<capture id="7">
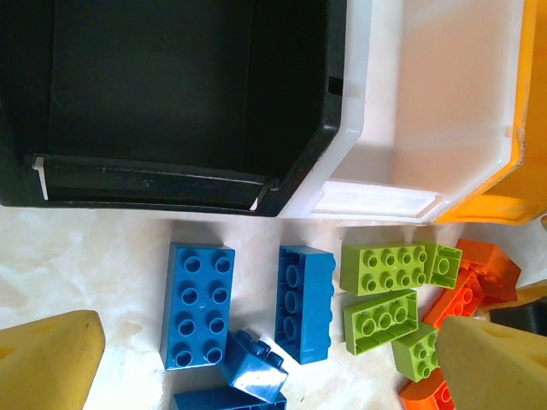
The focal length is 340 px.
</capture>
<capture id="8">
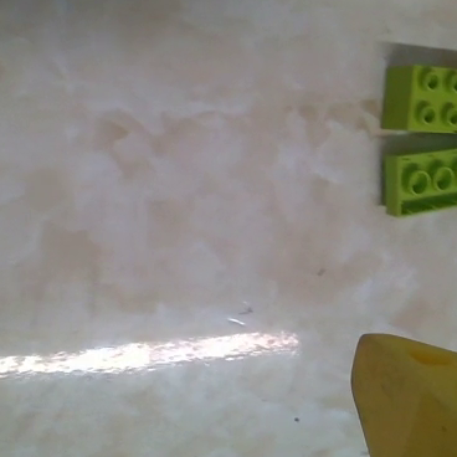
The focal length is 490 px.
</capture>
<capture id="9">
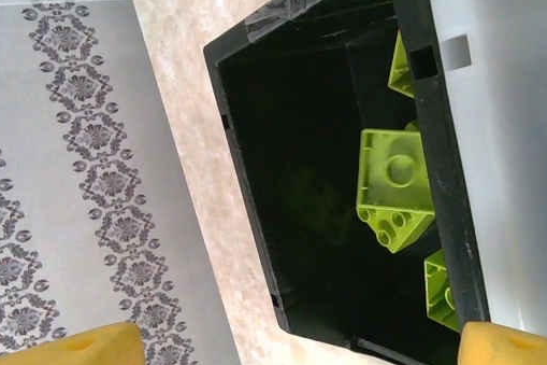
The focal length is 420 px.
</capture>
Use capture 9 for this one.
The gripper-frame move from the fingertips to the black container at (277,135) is 1.0 cm left, 0.5 cm up and 12.4 cm forward.
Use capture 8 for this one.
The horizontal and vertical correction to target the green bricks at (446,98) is 13.6 cm right and 0.2 cm up.
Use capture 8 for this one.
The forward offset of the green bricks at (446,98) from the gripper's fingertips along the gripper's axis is 16.2 cm.
